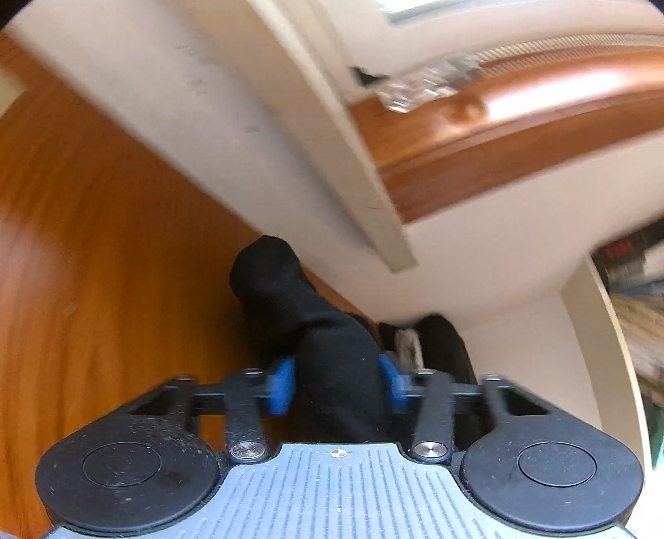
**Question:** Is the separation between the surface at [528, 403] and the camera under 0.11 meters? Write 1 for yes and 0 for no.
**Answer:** 1

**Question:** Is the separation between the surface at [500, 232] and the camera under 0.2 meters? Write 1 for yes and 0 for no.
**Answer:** 0

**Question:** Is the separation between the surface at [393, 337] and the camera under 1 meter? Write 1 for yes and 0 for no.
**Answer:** 1

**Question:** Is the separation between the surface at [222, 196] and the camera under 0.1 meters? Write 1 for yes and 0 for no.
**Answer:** 0

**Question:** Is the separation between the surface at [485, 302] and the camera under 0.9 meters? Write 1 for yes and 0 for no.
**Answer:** 1

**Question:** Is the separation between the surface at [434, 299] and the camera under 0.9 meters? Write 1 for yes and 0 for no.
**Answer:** 1

